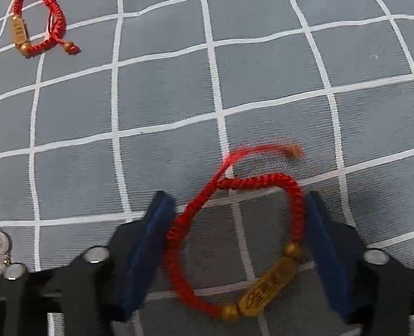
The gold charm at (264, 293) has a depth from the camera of 10.5 cm.
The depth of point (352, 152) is 11.2 cm.
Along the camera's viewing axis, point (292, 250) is 10.8 cm out.
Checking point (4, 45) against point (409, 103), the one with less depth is point (409, 103).
